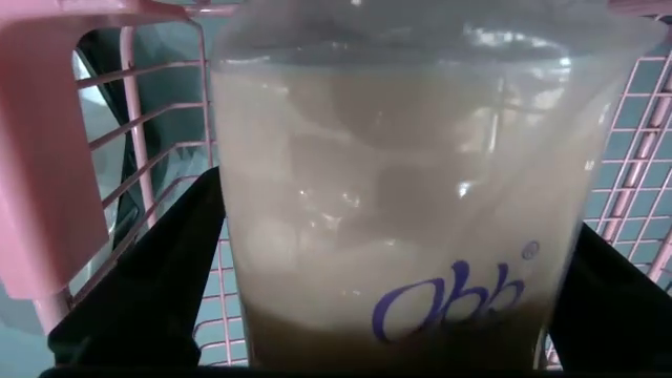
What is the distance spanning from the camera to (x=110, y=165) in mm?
554

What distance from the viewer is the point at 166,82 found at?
0.649 m
